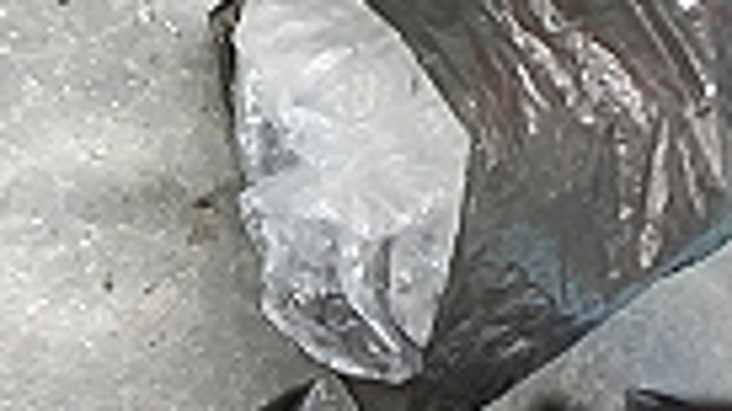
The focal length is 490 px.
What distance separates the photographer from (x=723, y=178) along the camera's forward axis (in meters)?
0.236

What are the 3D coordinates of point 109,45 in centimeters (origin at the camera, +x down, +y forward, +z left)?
(-10.4, 31.8, 16.5)

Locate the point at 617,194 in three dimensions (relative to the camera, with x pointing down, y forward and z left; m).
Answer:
(-0.005, 0.200, -0.106)

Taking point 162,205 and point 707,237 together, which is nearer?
point 707,237

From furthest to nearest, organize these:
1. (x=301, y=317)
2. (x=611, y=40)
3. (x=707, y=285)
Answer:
(x=707, y=285), (x=301, y=317), (x=611, y=40)

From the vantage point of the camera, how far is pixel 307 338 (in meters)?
0.298

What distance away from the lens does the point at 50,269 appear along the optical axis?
318 millimetres

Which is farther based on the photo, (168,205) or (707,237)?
(168,205)

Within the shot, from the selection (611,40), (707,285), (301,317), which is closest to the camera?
(611,40)

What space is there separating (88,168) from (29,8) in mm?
102

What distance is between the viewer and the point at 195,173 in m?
0.345

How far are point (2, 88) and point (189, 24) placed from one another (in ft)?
0.383

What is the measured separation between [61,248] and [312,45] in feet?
0.728

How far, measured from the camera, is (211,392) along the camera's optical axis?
14.18 inches

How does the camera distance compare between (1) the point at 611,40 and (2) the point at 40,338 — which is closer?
(1) the point at 611,40

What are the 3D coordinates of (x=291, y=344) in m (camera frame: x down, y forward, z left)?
(0.107, 0.381, 0.057)

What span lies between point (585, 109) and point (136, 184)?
11.06 inches

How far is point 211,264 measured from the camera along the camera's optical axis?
354 millimetres

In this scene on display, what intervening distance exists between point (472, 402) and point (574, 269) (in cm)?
8.5

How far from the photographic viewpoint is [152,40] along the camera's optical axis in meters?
0.328

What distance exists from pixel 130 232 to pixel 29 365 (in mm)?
99

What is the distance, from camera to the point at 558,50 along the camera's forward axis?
0.191m

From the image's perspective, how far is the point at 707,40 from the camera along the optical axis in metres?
0.230
